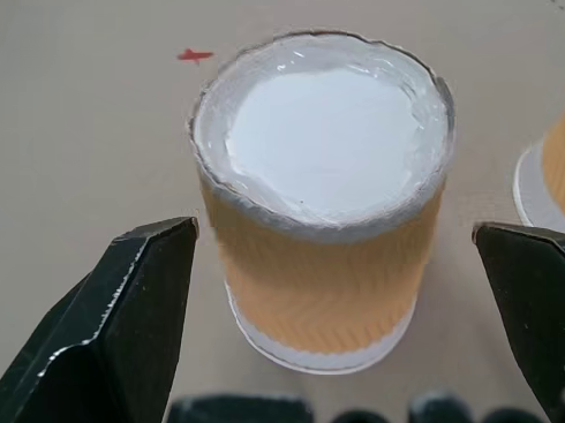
Of the two, pixel (54, 316) and pixel (422, 165), which one is farther back? Answer: pixel (422, 165)
how far apart pixel (406, 92) and pixel (254, 312)
(Unit: millimetres) Answer: 74
So how far away from us is pixel (550, 332) in this picture? (Unit: millimetres) Answer: 73
Can you estimate how far pixel (550, 332) is from pixel (401, 131)? (Unit: millimetres) Answer: 48
distance camera pixel (406, 92)
(Unit: millimetres) Answer: 103
Which of pixel (401, 131) and pixel (254, 312) is at the front, depth-wise? Answer: pixel (401, 131)
